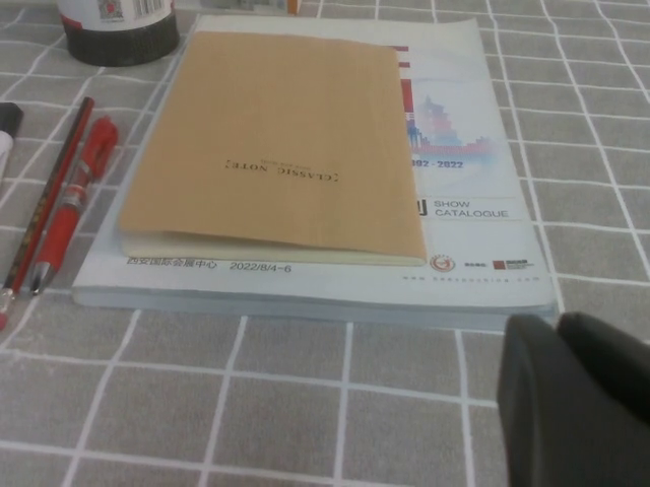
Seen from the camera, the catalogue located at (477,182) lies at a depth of 0.333 metres.
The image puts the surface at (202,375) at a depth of 0.254 metres.
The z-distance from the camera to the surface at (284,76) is 0.385 metres.
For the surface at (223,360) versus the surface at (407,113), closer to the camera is the surface at (223,360).
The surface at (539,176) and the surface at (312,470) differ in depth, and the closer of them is the surface at (312,470).
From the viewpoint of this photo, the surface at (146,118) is 0.395 metres away.
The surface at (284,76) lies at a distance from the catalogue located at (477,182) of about 0.139 metres.
